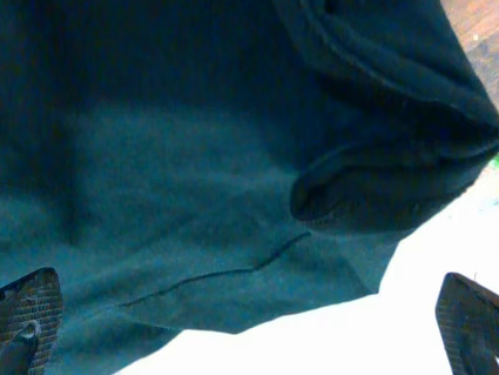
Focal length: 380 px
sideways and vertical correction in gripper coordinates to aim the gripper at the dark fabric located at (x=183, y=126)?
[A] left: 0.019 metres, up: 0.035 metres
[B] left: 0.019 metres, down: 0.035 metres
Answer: [A] left: 0.019 metres, up: 0.035 metres
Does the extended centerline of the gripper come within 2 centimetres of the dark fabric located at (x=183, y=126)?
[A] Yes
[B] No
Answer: [B] No
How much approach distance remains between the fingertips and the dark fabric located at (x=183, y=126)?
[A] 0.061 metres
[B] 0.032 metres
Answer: [B] 0.032 metres
